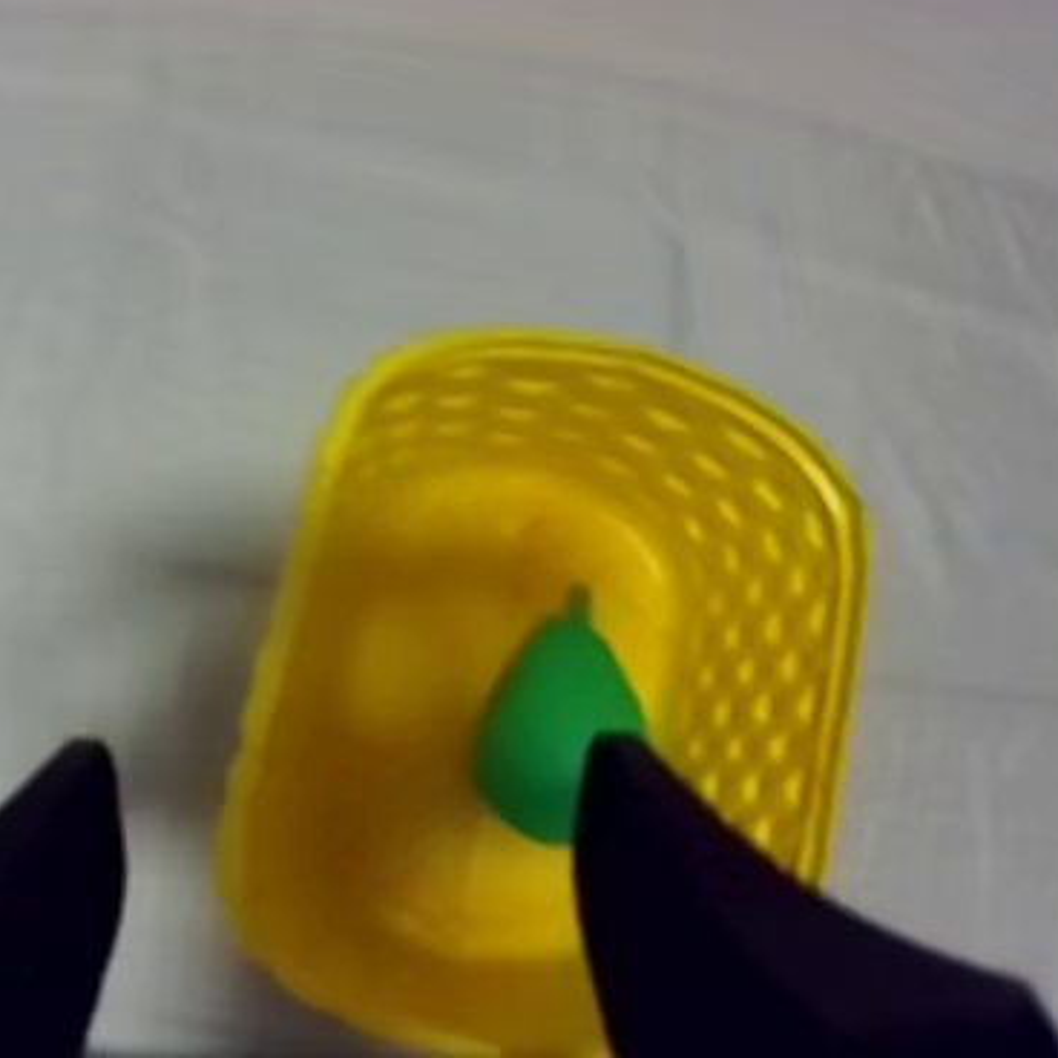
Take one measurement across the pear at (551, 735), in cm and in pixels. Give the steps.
Physical size ~ 7.0 cm
Edge pixels: (498, 815), (609, 650)
Size in pixels = sqrt((609 - 498)**2 + (815 - 650)**2) = 199 px
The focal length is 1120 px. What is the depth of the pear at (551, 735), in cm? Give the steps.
Distance from the camera = focal length * physical size / size in pixels = 1120 * 7.0 / 199 = 39.4 cm
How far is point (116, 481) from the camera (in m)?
0.41
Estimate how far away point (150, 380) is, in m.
0.42
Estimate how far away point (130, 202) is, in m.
0.44
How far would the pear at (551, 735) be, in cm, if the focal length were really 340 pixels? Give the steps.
Distance from the camera = focal length * physical size / size in pixels = 340 * 7.0 / 199 = 12.0 cm
